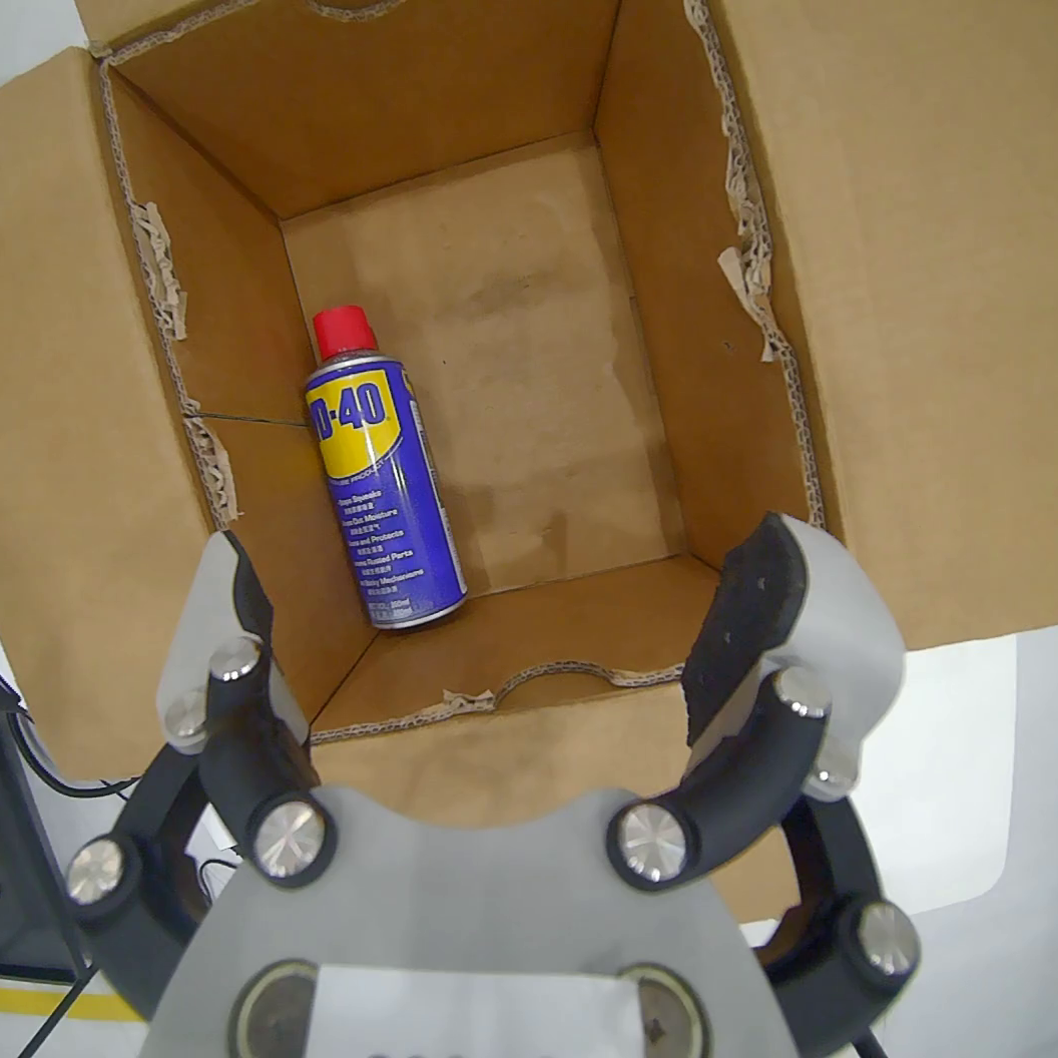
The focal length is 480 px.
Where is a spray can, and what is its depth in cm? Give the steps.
Position in the image: (385, 489)
Endpoints: (335, 308), (422, 625)
Span in pixels = sqrt((422 - 335)^2 + (625 - 308)^2) = 329 px
Real span ≈ 19.3 cm
Depth = focal length * real span / span in pixels = 480 * 19.3 / 329 = 28.2 cm
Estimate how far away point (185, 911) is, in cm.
6.5
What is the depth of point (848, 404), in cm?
15.9
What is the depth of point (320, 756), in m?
0.200
